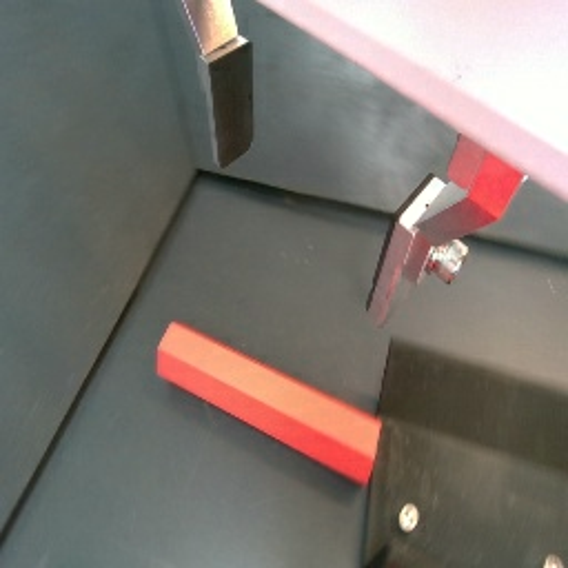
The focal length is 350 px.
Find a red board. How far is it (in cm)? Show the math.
Location: (336, 435)
Edge pixels: (159, 346), (373, 453)
Apparent span = √((373 - 159)² + (453 - 346)²) = 239 px
Real span ≈ 14.7 cm
Depth = focal length · real span / apparent span = 350 · 14.7 / 239 = 21.5 cm
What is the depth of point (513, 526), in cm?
19.9
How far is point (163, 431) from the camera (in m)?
0.24
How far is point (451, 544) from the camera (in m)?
0.20
